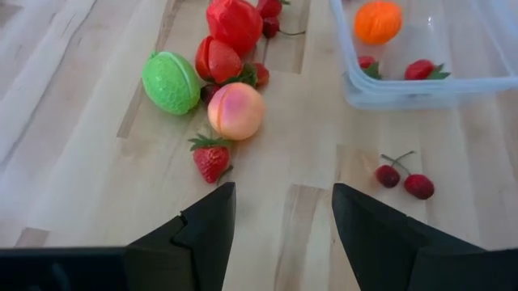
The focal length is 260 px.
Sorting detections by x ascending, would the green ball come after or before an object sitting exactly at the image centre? before
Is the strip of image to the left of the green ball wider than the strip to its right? no
